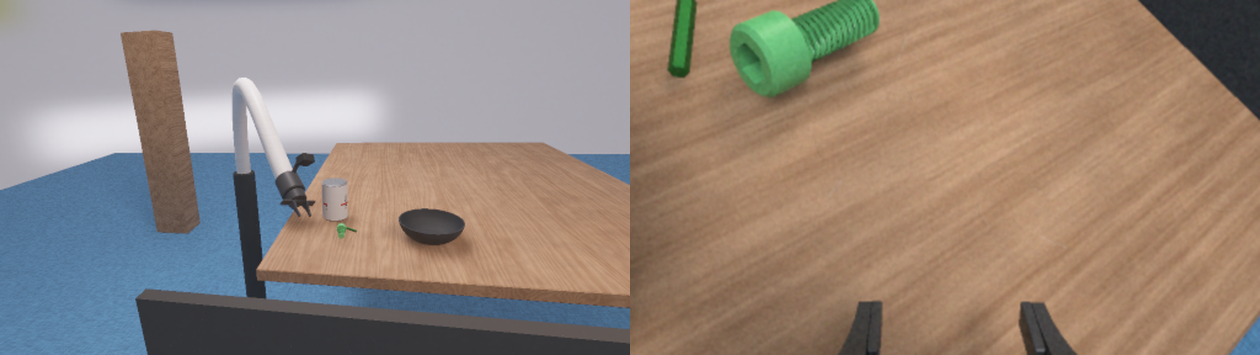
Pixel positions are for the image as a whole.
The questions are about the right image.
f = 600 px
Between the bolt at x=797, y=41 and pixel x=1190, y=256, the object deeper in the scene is pixel x=1190, y=256.
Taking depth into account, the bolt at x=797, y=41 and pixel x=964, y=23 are 0.090 meters apart.
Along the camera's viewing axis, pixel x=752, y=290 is 0.164 meters out.
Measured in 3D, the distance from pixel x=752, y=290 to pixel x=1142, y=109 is 0.183 meters.
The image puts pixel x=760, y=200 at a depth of 0.179 meters.
